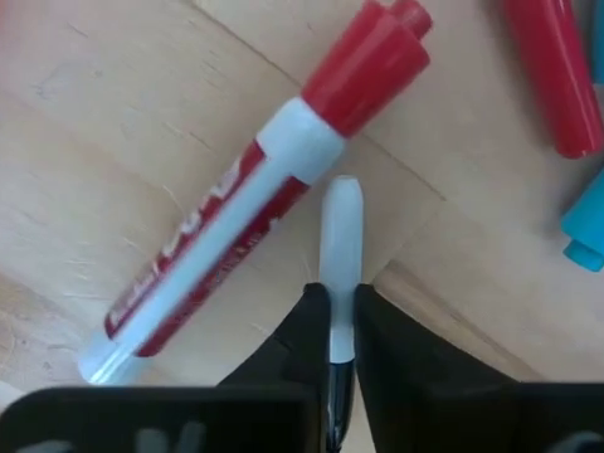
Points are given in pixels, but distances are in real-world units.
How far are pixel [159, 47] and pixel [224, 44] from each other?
Best guess: 1.5 centimetres.

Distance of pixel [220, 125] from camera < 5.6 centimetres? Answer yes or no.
No

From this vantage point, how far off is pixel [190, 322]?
Pixel [190, 322] sits about 12.1 centimetres away.

